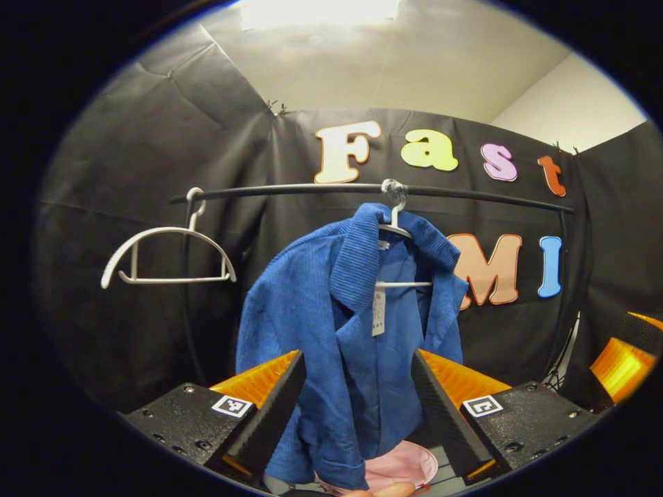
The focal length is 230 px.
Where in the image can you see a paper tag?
(377, 312)

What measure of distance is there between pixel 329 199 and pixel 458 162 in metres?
0.542

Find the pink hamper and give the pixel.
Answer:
(401, 466)

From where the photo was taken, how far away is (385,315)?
320mm

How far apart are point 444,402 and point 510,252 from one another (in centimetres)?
79.5

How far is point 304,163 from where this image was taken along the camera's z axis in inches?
32.13

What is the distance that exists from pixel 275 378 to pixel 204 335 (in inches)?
22.58

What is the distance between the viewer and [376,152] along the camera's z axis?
2.487ft

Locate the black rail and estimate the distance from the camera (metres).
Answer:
(360, 188), 0.341 metres

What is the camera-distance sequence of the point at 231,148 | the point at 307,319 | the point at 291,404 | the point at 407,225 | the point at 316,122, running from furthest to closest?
the point at 316,122, the point at 231,148, the point at 407,225, the point at 307,319, the point at 291,404

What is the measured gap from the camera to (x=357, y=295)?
218 mm

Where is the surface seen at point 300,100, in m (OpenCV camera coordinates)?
(-0.340, -1.545, 1.595)

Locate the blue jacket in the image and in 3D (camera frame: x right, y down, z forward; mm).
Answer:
[340,332], at (7, 91, 198)

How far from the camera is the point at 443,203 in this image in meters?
0.677

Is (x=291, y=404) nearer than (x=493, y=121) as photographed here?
Yes

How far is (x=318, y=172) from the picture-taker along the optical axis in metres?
0.799

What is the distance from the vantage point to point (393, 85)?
4.407 feet

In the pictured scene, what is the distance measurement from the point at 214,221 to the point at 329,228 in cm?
47.5

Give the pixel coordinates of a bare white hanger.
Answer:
(163, 252)

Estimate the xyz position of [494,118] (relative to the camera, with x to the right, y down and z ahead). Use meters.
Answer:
(1.605, -1.560, 1.404)

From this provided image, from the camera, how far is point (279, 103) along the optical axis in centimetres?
88.0

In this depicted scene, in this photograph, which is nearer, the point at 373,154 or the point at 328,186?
the point at 328,186
